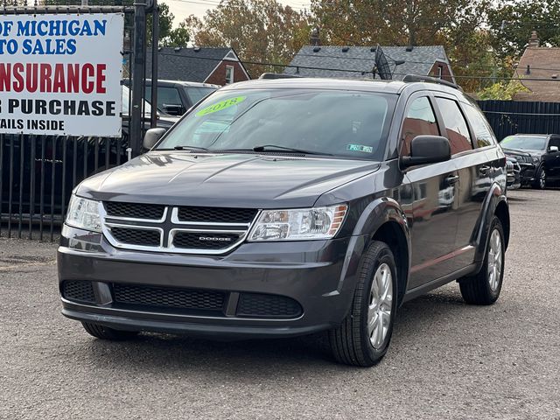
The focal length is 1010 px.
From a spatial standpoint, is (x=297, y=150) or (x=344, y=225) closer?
(x=344, y=225)

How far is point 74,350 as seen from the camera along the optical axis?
6152 mm

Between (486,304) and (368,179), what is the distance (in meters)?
2.92

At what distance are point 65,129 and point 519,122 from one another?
31.0m

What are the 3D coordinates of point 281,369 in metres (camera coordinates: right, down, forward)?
(0.01, 0.91, 5.77)

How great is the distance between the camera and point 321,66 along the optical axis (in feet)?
197

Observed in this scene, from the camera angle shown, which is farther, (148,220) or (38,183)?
(38,183)

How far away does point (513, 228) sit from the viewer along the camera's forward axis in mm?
15641

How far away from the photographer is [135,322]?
5496 mm

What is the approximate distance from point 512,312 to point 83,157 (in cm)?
559

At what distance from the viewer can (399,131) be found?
260 inches

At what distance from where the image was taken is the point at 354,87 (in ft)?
23.1

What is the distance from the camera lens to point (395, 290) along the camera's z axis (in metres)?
6.15

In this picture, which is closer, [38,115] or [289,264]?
[289,264]

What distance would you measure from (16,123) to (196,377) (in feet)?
21.9

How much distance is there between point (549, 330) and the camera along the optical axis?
291 inches

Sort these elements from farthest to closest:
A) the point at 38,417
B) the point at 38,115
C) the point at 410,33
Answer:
the point at 410,33, the point at 38,115, the point at 38,417

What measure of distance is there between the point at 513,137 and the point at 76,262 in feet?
89.9

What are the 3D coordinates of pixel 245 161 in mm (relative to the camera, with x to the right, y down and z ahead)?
(-211, -296, 6152)

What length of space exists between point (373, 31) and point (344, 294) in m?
67.5

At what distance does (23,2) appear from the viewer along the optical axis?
1197 cm

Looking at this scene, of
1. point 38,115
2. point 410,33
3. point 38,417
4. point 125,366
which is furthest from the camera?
point 410,33

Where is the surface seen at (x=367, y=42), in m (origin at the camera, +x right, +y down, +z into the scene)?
(6.23, -11.98, 72.12)
